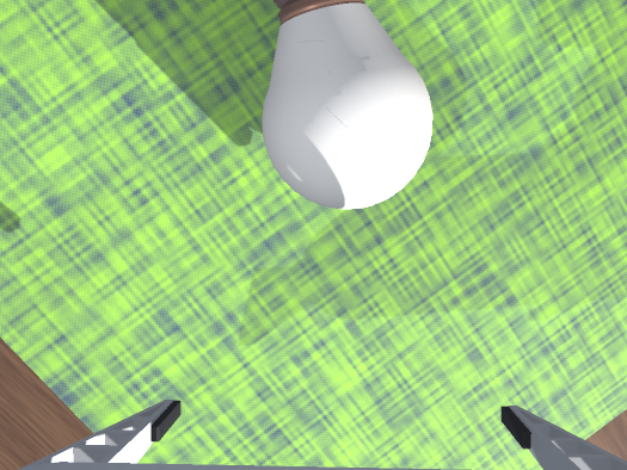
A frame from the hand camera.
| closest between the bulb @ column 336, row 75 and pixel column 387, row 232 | bulb @ column 336, row 75 |
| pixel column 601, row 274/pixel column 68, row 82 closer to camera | pixel column 68, row 82 |
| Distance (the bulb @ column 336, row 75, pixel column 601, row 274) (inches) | 5.7 |
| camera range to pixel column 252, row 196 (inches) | 6.9 |
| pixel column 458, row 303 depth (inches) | 7.6 |
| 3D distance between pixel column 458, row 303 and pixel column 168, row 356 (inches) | 4.3 |
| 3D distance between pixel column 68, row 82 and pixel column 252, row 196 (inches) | 2.7 |
